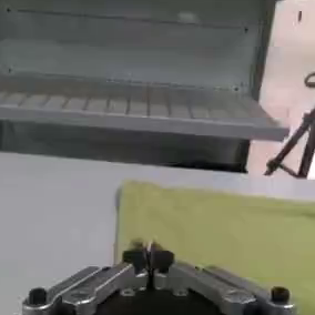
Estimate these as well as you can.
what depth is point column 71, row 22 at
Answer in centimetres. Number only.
119.0
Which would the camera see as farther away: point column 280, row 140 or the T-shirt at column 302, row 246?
point column 280, row 140
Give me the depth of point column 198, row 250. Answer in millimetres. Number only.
357
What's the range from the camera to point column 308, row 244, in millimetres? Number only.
389
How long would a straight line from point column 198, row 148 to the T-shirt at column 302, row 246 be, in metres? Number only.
0.961
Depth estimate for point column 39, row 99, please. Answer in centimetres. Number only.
101.3
